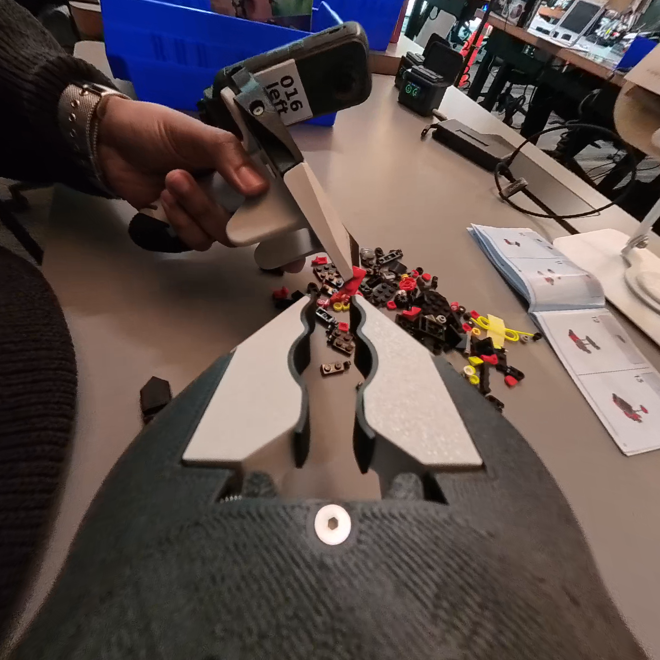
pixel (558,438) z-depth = 8.6 in.
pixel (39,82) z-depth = 6.7 in.
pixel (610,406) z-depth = 9.6 in.
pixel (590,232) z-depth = 15.8 in.
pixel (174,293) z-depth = 9.1 in.
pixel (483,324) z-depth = 10.5 in.
